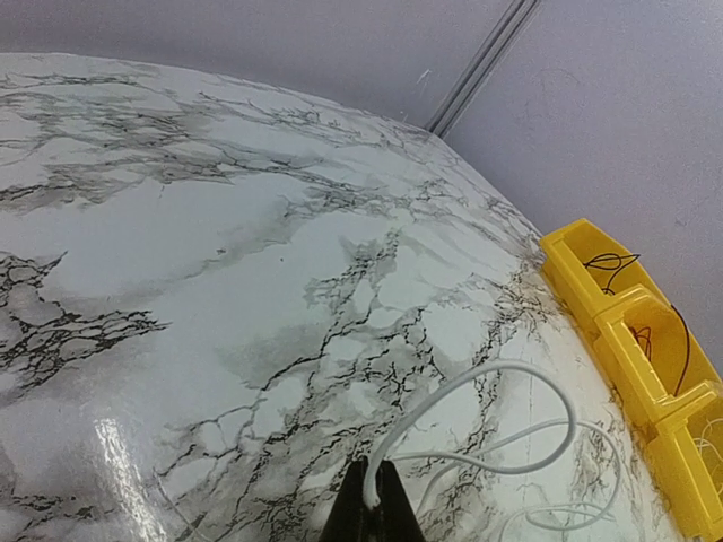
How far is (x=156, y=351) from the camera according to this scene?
0.411ft

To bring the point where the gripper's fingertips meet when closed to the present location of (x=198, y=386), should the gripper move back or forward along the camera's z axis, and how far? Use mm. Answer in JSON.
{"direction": "forward", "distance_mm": 33}

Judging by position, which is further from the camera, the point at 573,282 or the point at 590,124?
the point at 590,124

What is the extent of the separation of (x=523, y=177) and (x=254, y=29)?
0.489 m

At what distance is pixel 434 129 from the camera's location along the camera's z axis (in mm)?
700

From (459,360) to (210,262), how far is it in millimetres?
146

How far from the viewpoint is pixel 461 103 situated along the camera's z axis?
0.665m

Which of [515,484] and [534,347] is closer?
[515,484]

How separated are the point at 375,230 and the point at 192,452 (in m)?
0.201

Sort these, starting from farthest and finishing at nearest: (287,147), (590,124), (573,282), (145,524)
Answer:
(590,124) > (573,282) > (287,147) > (145,524)

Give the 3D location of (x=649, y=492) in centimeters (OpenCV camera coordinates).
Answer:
(22.4, 17.1, 21.5)

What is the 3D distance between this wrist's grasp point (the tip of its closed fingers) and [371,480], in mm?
15

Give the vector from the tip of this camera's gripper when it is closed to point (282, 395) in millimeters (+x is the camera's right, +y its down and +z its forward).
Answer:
(-35, -7, 49)

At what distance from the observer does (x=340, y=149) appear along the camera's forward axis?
1.172ft

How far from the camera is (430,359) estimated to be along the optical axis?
20.4cm

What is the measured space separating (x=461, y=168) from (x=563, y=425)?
1.437 feet

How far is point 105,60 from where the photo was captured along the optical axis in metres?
0.263

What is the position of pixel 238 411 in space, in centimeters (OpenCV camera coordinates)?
(-4.7, 4.8, 12.8)

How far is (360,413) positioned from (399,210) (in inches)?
8.13

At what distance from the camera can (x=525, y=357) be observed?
0.848ft

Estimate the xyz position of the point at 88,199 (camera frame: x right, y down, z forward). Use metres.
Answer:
(-0.141, -0.040, 0.154)

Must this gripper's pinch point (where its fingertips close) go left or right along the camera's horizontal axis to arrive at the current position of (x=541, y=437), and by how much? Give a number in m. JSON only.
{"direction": "right", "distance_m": 0.104}

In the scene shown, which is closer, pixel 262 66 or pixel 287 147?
pixel 287 147

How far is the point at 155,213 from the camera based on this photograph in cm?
17.3

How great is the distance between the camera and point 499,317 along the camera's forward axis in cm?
27.9

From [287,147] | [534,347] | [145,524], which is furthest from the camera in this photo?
[287,147]

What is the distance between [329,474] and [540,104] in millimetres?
665
